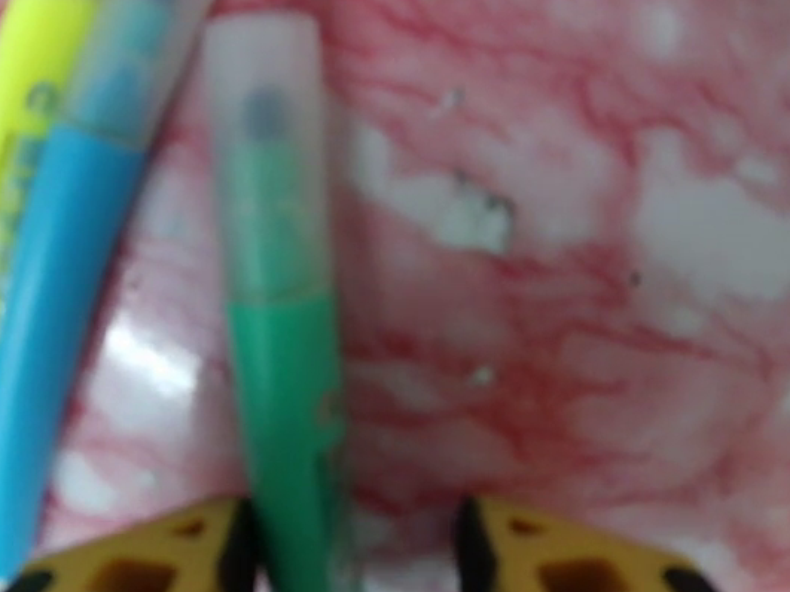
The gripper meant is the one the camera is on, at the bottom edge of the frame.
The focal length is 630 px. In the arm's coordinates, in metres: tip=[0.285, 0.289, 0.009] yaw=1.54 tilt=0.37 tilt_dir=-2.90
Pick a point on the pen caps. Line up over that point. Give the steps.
Pen caps: pixel (265, 116)
Spot straight below the gripper: (379, 518)
Offset right in the image: about -0.012 m
Offset up in the image: about 0.064 m
Image right, in the arm's axes = (cos(yaw), sin(yaw)) = (cos(1.54), sin(1.54)) = (0.031, 1.000)
Image up, in the arm's axes = (-sin(yaw), cos(yaw)) = (-1.000, 0.031)
Move = offset right * image right + offset up * image up = -0.012 * (0.031, 1.000) + 0.064 * (-1.000, 0.031) = (-0.064, -0.010) m
Target = tip + move = (0.285, 0.289) + (-0.064, -0.010) = (0.221, 0.279) m
Distance to move = sqrt((-0.064)^2 + (-0.010)^2) = 0.065 m
Lined up to begin with (within 0.02 m)? 0.065 >= 0.02, so no
